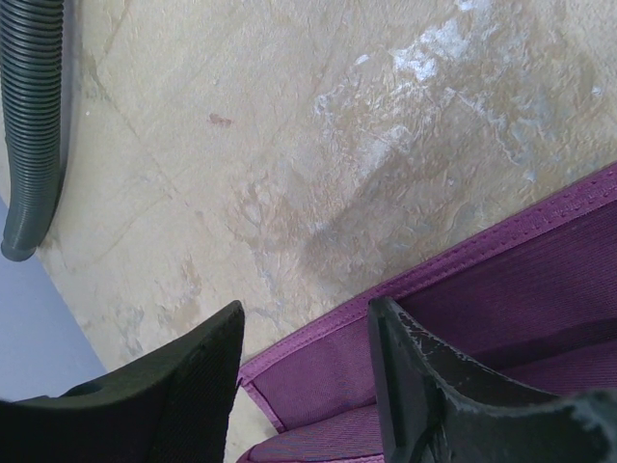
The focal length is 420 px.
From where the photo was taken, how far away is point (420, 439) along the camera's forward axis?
0.257 ft

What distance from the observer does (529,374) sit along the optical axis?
4.63 inches

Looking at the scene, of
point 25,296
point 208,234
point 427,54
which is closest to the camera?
point 427,54

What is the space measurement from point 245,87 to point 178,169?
0.062 meters

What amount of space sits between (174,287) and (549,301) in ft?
0.639

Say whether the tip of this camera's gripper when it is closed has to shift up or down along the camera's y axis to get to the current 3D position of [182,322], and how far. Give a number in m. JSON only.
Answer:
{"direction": "down", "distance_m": 0.027}

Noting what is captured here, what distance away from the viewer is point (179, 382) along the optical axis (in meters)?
0.081

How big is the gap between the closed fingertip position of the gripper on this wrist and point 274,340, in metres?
0.059

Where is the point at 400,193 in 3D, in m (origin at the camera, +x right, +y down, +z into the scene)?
(0.029, -0.012, 0.131)

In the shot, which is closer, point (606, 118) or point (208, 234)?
point (606, 118)

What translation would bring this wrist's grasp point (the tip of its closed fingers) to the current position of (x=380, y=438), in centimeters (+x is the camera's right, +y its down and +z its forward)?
(2.4, 4.9, 0.0)

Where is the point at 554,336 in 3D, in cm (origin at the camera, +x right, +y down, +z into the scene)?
(7.1, 3.0, 11.3)

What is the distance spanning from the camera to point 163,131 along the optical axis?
0.197 m

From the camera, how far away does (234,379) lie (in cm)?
12.4

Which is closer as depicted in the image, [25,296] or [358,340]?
[358,340]

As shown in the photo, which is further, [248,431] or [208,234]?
[248,431]

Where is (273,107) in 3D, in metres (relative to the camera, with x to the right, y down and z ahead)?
(-0.012, -0.045, 0.151)

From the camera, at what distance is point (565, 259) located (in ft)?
0.344

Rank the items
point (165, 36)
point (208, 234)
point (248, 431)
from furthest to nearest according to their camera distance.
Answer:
point (248, 431) → point (208, 234) → point (165, 36)

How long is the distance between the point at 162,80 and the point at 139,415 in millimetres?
158

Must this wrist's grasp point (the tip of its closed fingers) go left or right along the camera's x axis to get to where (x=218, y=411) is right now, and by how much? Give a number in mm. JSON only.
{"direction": "left", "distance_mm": 25}

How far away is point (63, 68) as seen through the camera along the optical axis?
0.768 ft

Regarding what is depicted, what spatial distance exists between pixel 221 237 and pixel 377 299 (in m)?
0.086

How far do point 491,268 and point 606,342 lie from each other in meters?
0.035

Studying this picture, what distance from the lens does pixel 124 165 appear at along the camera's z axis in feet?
0.749

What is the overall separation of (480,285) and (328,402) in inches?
3.90

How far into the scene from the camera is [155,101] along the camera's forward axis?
0.193 m
